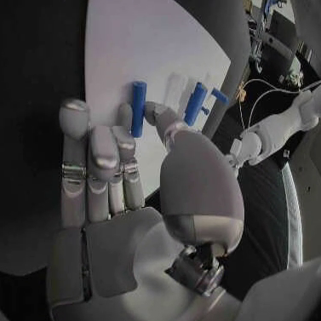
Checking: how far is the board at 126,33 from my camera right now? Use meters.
Depth: 0.068m.
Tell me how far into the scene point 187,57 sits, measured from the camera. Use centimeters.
About 13.7cm from the camera.
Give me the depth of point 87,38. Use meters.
It's 0.050m away.
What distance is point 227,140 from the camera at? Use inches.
The camera is 69.9in from point 227,140.
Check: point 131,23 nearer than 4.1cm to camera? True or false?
false
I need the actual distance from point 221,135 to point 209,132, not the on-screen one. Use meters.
Straight line: 1.512m.
